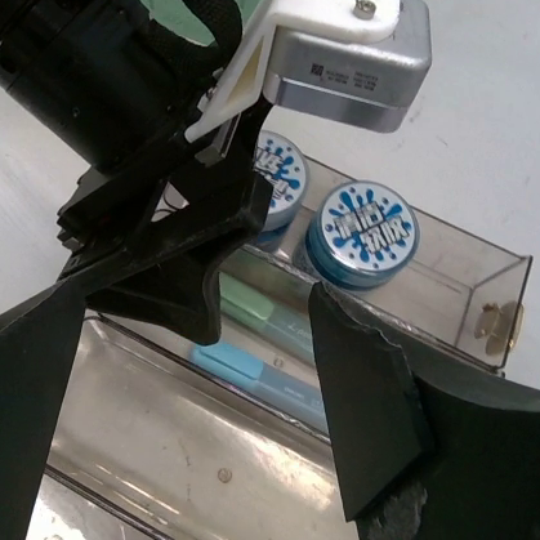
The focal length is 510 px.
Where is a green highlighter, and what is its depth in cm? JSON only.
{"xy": [270, 320], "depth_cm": 33.4}
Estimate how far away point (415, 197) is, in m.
0.401
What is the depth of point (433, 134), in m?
0.427
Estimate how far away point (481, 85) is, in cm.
45.3
